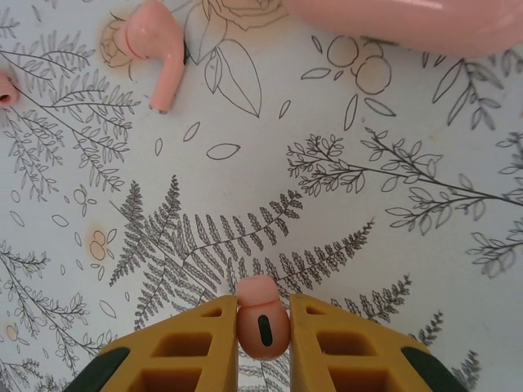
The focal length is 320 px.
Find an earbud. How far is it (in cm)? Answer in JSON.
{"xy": [262, 320], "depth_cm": 8.6}
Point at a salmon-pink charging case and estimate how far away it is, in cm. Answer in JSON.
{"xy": [451, 28], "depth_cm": 6.2}
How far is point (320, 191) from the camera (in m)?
0.10
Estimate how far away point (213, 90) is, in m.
0.10
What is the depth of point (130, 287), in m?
0.13
